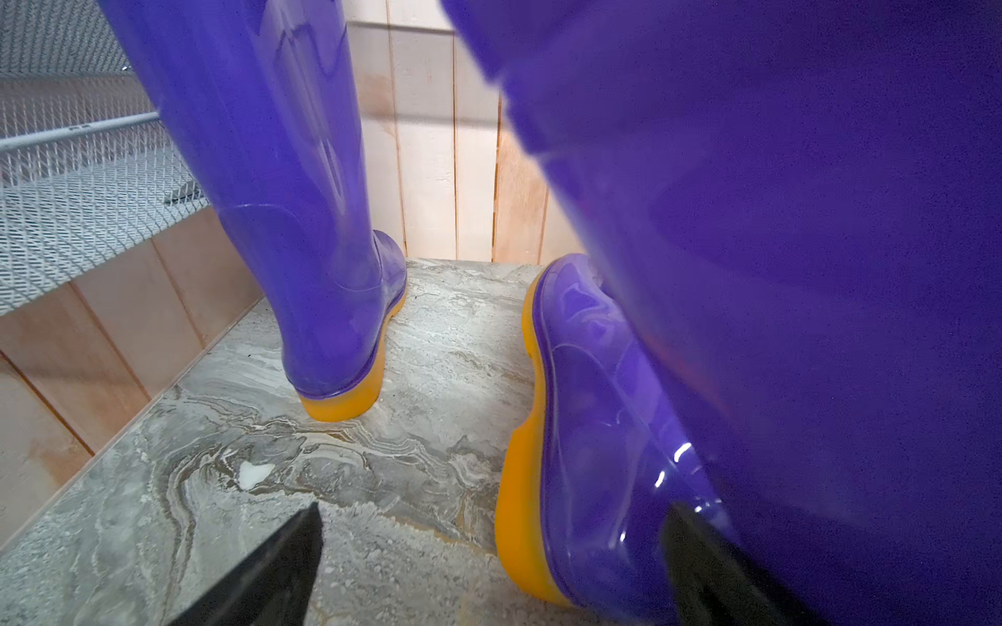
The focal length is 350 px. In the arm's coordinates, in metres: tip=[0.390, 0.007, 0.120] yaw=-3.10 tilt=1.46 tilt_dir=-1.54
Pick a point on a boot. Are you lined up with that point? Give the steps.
Boot: pixel (245, 70)
Spot straight below the gripper: below the picture
Error right in the picture ≈ -0.096 m
Error up in the picture ≈ 0.107 m
Picture right, in the arm's axes = (cos(yaw), sin(yaw)) = (cos(-3.10), sin(-3.10)) = (-0.999, -0.042)
Picture up, in the arm's axes = (-sin(yaw), cos(yaw)) = (0.042, -0.999)
Move = error right * picture right + error up * picture up = -0.096 * (-0.999, -0.042) + 0.107 * (0.042, -0.999) = (0.100, -0.103) m
Target = tip + move = (0.390, 0.007) + (0.100, -0.103) = (0.490, -0.096) m
Length of the move = sqrt(0.100^2 + (-0.103)^2) = 0.144 m
Lined up (within 0.02 m)? 0.144 >= 0.02, so no
